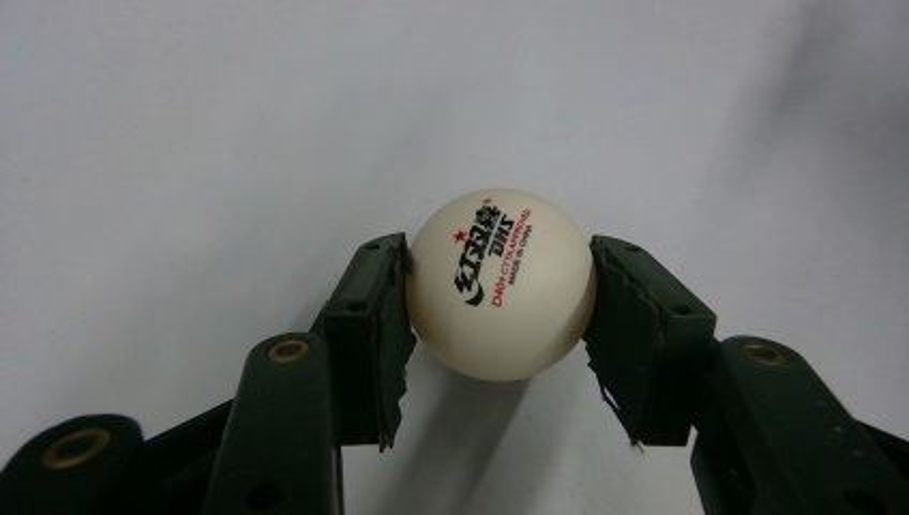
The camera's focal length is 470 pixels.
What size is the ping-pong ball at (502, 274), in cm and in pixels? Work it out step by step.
True span ≈ 3.2 cm
Opposite edges: (488, 378), (514, 190)
Span in the image = sqrt((514 - 488)^2 + (378 - 190)^2) = 190 px
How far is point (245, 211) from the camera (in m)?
0.131
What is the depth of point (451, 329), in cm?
7.4
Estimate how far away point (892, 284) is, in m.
0.139
